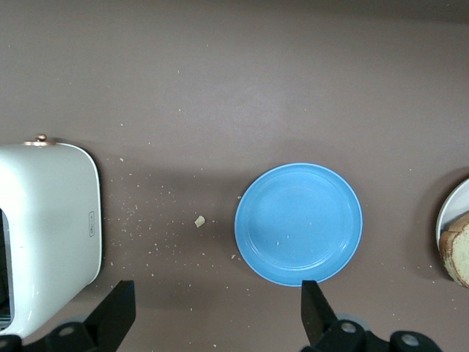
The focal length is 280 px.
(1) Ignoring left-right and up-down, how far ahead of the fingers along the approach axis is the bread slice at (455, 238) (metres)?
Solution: 0.258 m.
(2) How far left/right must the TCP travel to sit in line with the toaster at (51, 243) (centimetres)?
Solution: 20.6 cm to the left.
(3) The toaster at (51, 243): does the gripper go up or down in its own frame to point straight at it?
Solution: Down.
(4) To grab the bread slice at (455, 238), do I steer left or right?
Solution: Right.
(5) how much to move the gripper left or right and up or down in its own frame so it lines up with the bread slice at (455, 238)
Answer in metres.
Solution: 0.340 m to the right, then 0.051 m down.
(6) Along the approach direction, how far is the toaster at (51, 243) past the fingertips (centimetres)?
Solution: 16.2 cm.
